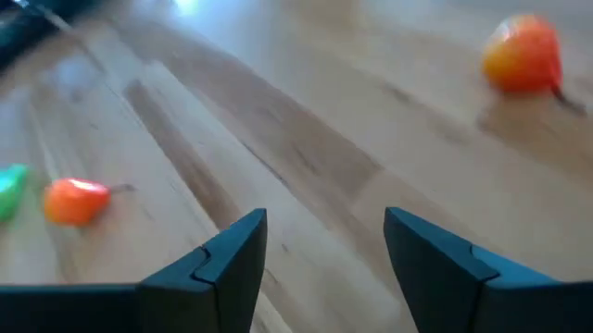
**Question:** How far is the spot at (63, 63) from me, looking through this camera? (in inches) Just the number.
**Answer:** 13

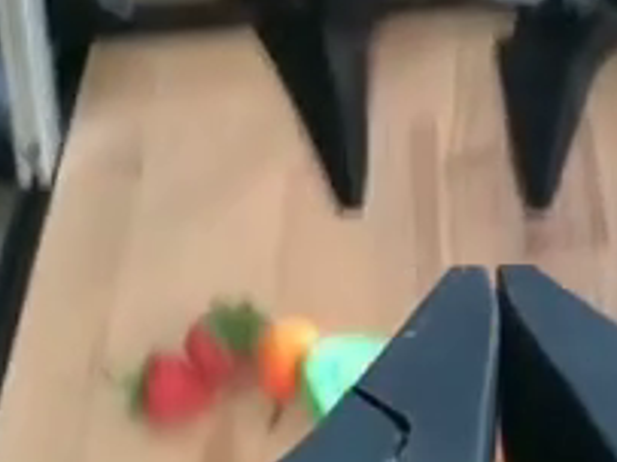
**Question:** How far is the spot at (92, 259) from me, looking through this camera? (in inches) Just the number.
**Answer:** 22

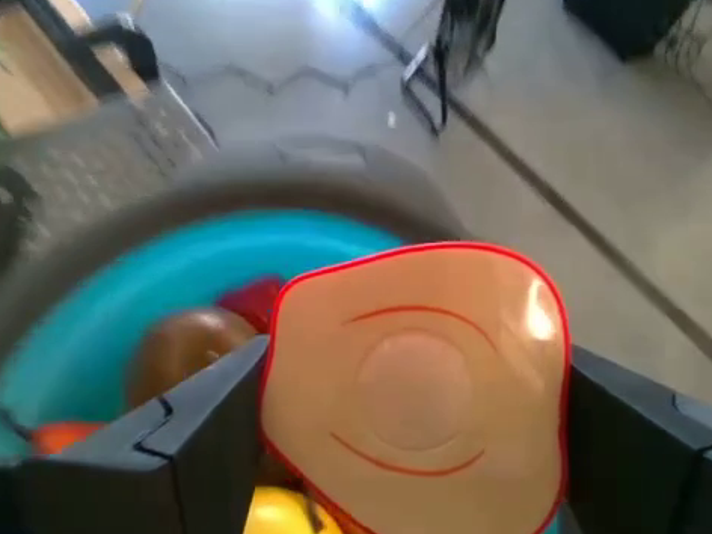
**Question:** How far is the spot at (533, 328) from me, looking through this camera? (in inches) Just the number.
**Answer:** 3

